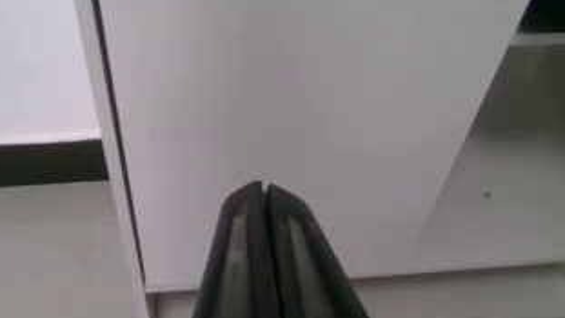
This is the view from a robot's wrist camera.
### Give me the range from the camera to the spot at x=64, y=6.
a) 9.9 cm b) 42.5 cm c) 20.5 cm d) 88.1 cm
b

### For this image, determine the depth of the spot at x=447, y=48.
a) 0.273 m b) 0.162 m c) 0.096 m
a

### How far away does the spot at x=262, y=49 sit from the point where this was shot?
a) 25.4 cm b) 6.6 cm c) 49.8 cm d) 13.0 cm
a

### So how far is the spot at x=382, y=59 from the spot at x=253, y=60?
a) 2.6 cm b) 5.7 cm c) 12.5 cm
b

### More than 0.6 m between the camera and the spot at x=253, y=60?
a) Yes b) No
b

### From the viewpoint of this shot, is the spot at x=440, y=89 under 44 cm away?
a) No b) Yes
b

